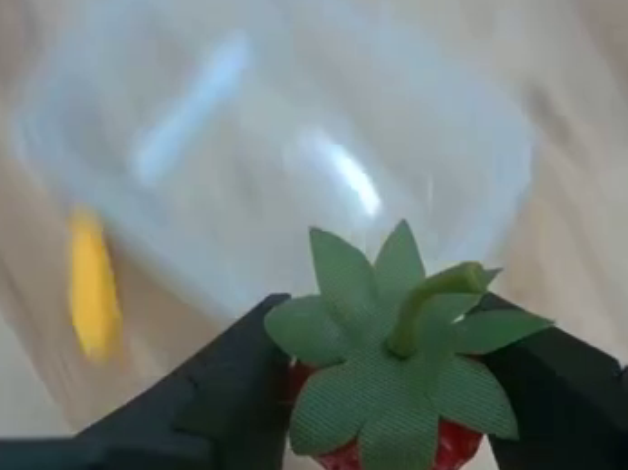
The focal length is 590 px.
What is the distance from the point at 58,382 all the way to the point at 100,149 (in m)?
0.10

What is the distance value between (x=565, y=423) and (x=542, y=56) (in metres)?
0.25

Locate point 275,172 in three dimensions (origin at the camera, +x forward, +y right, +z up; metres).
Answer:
(0.270, -0.017, 0.029)

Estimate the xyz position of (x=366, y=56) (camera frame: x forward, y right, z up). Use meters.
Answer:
(0.278, 0.025, 0.085)

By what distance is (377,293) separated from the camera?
91 mm

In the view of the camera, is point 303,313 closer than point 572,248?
Yes

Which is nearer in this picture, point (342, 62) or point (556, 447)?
point (556, 447)

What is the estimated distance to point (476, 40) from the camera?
0.28 metres

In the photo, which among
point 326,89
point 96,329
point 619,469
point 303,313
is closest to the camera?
point 619,469

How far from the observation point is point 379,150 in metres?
0.27

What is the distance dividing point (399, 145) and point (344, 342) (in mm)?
198

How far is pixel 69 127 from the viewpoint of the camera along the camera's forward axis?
271 millimetres

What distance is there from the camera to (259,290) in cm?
26.5

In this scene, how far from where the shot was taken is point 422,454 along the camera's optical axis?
0.266 feet

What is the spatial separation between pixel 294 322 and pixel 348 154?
19.1cm

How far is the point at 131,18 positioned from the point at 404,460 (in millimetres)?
257

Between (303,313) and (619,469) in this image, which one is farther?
(303,313)

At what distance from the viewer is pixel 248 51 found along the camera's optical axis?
10.88 inches

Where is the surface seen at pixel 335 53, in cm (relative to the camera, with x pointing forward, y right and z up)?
(27.8, 1.1, 8.7)

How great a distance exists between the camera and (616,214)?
272mm

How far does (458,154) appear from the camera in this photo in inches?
10.78

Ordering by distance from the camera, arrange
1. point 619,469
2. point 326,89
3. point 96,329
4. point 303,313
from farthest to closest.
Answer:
point 326,89, point 96,329, point 303,313, point 619,469

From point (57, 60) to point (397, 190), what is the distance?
0.559ft
